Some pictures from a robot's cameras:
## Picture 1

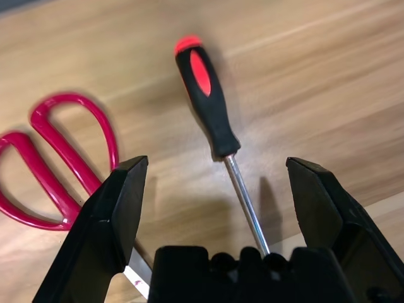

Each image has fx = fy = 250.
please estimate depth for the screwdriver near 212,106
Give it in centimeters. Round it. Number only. 16
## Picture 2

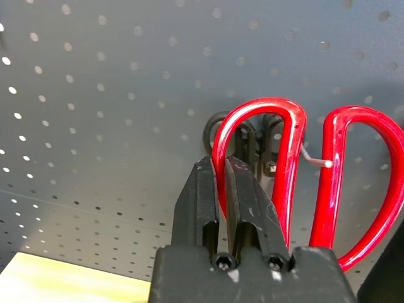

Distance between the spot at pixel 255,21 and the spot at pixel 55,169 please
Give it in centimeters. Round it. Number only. 22
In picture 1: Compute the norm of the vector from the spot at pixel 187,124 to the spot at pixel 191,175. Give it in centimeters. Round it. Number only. 4
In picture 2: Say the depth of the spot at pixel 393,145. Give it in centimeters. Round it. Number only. 11
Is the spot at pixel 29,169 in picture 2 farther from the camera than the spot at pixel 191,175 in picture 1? Yes
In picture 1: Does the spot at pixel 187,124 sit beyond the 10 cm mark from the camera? Yes
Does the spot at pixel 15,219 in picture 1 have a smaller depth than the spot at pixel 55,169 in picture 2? Yes
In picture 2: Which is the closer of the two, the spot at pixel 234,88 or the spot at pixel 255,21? spot at pixel 255,21
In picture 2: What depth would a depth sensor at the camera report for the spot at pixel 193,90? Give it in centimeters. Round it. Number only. 19
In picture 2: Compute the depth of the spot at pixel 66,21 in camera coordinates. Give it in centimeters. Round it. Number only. 17
